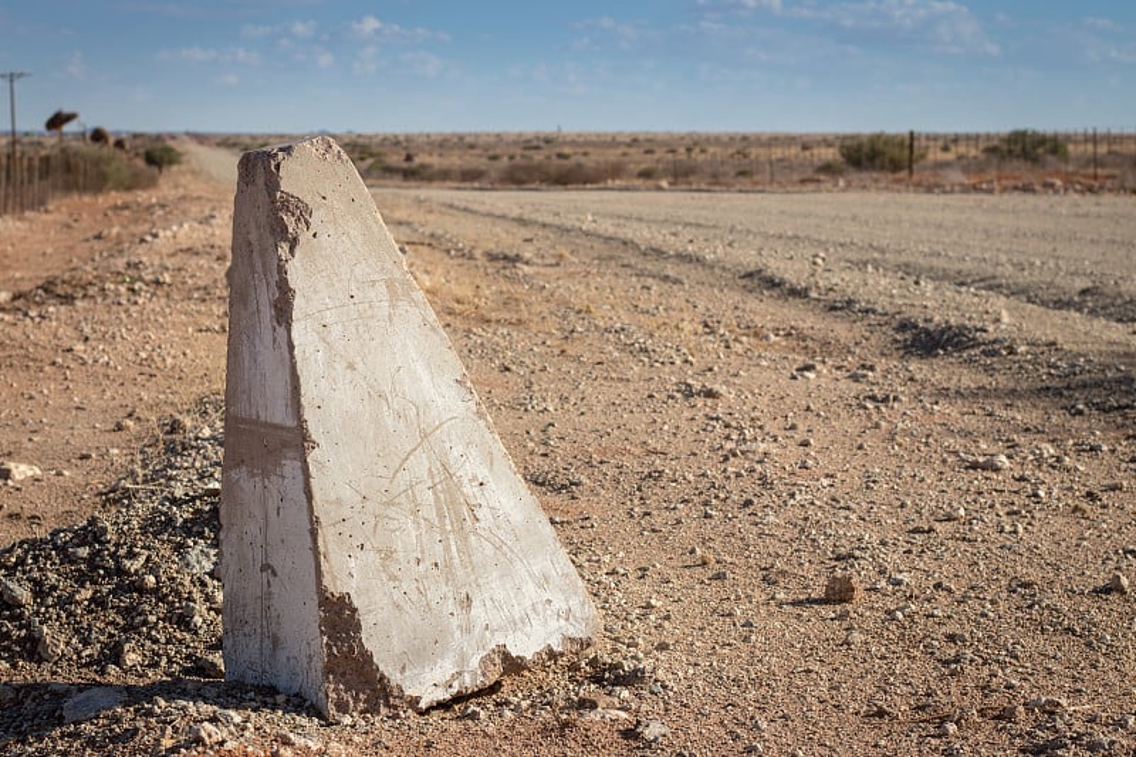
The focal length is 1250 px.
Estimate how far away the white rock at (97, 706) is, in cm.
379.7
